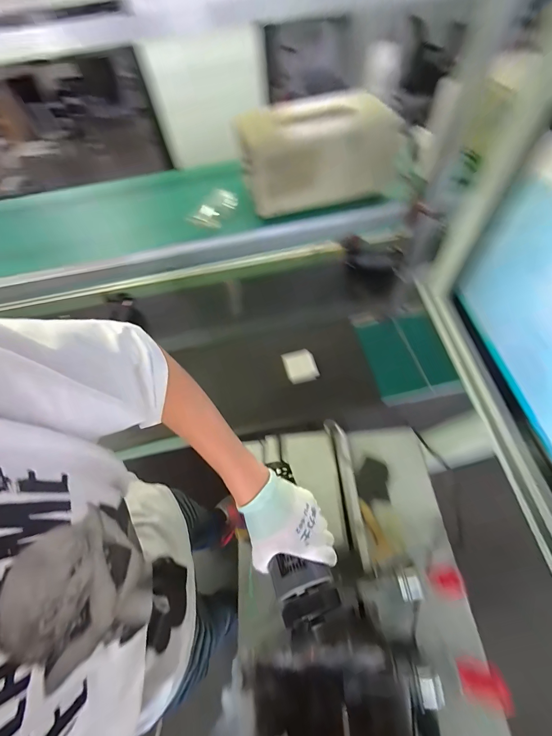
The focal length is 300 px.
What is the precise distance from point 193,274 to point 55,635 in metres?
1.212

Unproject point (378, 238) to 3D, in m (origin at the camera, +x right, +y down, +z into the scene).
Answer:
(0.446, -0.563, 1.303)

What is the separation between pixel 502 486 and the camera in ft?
2.405

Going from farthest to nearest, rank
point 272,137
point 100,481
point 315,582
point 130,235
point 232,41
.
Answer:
point 232,41, point 130,235, point 272,137, point 315,582, point 100,481

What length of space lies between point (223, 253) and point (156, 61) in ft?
3.216

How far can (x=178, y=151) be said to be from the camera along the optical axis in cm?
167.3

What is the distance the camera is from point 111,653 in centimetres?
31.5

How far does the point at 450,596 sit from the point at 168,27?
2.828 ft

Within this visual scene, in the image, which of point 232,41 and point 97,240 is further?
point 232,41

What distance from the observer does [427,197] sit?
29.20 inches

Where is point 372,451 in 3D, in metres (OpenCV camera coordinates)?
(0.248, 0.214, 0.774)

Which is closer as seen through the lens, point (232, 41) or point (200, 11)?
point (200, 11)

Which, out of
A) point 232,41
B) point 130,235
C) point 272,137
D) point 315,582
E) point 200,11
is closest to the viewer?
point 315,582

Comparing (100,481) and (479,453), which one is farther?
(479,453)

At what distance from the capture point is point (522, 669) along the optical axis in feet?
4.029

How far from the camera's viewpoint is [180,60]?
113.2 cm

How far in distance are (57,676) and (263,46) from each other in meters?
1.746

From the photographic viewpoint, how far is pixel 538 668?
47.62 inches

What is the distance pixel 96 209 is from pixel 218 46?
84.5 centimetres

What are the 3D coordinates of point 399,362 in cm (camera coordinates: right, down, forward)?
(38.1, -1.7, 92.8)

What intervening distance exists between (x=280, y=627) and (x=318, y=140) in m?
0.996

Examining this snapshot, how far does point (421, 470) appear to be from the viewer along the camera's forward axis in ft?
2.316

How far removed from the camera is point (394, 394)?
0.919 metres
